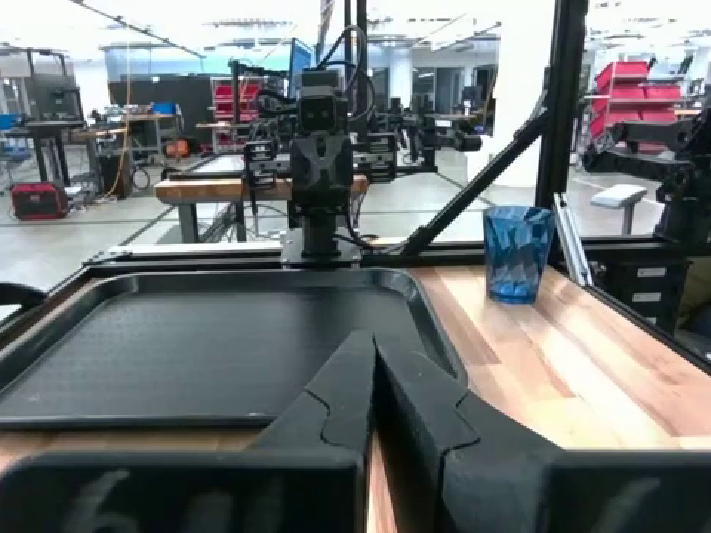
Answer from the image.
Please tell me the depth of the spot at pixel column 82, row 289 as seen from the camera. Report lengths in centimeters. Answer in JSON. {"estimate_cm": 68.8}
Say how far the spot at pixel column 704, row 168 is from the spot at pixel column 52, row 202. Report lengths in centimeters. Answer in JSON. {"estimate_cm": 499.4}
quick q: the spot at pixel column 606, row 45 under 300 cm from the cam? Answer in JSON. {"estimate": false}
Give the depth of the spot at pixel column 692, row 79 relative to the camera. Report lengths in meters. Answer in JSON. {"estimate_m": 4.998}
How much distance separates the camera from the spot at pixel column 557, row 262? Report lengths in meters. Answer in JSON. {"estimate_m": 0.792}
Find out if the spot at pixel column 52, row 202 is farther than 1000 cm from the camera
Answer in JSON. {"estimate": false}
